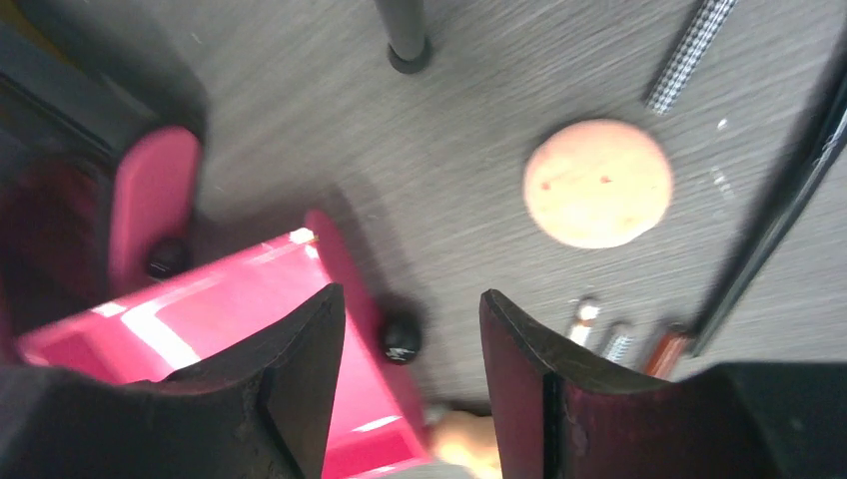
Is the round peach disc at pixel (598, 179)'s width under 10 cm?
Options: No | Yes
Yes
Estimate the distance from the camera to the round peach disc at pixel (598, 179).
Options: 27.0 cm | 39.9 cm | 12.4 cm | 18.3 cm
18.3 cm
